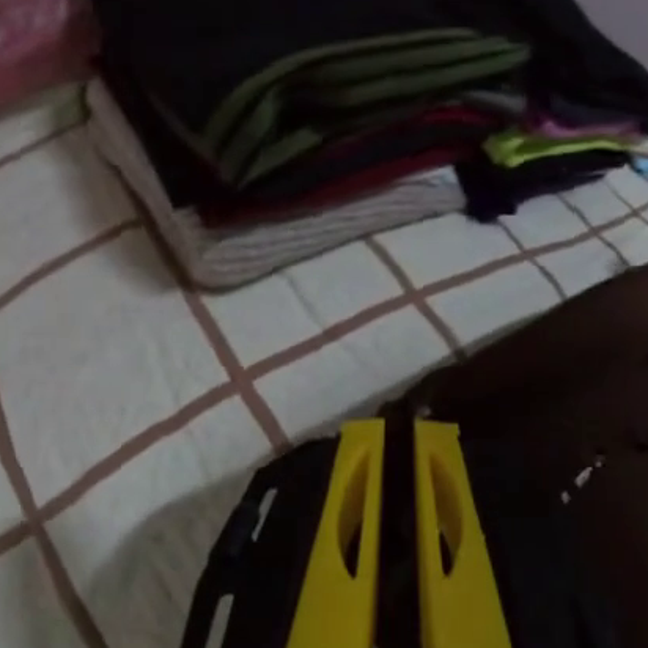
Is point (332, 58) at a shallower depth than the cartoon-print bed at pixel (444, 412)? I don't see the cartoon-print bed anywhere in the frame.
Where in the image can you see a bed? (11, 370)
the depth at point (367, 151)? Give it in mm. 388mm
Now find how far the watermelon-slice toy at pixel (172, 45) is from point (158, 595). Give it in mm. There isn't a watermelon-slice toy in this view.
